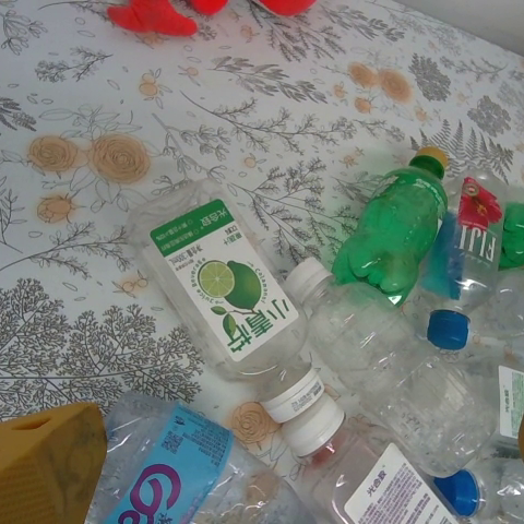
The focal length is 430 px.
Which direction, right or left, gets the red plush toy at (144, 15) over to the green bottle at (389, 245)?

Right.

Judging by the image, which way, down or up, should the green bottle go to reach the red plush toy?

Up.

